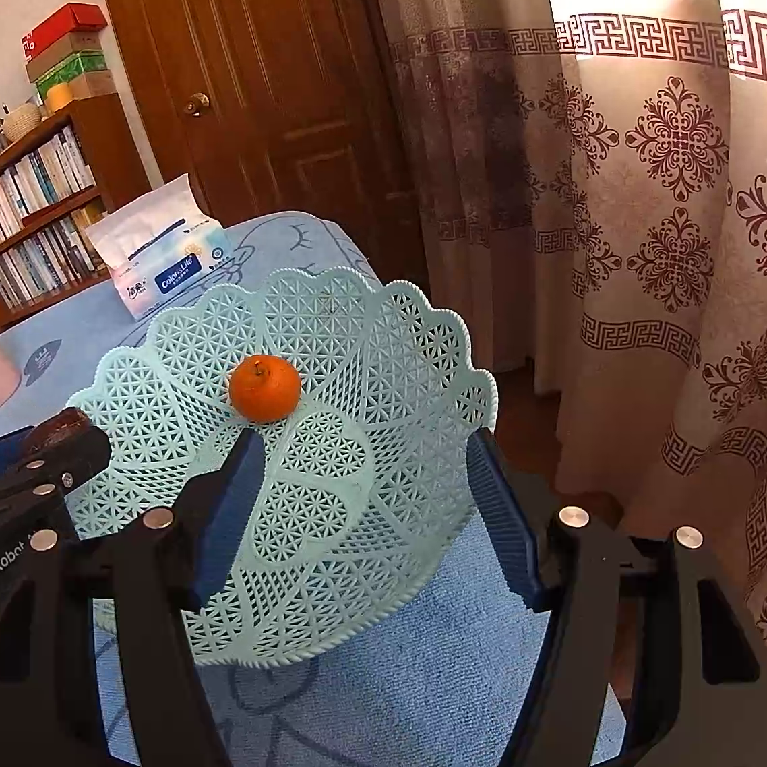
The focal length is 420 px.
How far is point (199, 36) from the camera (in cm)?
91.1
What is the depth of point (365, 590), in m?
0.125
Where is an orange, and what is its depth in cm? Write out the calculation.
Pixel: (263, 385)
Opposite edges: (228, 388), (300, 388)
Span in the image = 300 − 228 = 72 px
True span ≈ 3.9 cm
Distance = focal length × true span / span in the image = 420 × 3.9 / 72 = 22.8 cm
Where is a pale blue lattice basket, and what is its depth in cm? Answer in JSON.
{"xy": [364, 497], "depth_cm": 18.2}
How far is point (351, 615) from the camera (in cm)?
11.1
